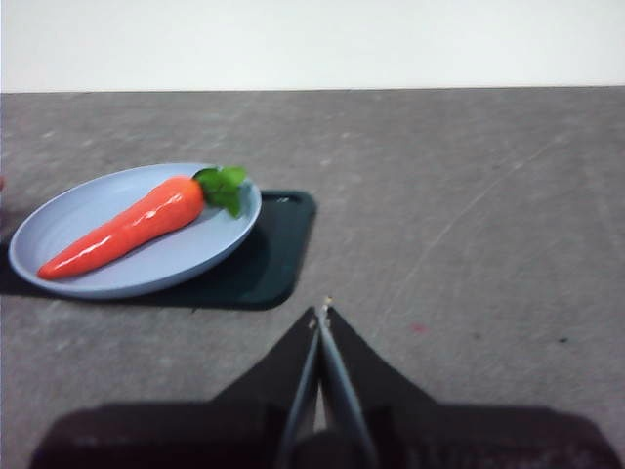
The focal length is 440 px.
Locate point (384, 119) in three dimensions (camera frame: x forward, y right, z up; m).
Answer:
(0.610, 0.089, 0.157)

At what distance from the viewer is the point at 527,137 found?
0.535 meters

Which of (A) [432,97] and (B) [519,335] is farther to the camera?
(A) [432,97]

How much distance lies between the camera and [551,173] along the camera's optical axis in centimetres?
45.9

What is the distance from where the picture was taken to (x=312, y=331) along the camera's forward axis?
109mm

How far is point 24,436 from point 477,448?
279 millimetres

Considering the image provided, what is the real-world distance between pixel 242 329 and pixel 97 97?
63.4 cm

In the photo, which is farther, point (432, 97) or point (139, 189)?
point (432, 97)

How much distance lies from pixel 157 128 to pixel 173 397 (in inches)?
18.04

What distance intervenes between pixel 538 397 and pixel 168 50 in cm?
73.0

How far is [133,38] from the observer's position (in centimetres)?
72.9

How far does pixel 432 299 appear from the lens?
1.039 feet

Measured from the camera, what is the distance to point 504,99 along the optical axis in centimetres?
65.3

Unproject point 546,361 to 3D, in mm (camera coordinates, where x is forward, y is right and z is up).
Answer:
(269, 137, -78)

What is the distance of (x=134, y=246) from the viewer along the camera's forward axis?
0.359 metres

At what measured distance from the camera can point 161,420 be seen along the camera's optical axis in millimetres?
55

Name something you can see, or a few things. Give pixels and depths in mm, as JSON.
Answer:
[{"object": "grey table", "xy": [469, 195], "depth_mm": 431}, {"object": "carrot", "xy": [125, 230], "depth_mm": 353}, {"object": "black tray", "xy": [269, 265], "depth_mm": 349}, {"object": "blue plate", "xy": [89, 278], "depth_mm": 339}]

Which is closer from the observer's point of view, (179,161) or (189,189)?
(189,189)
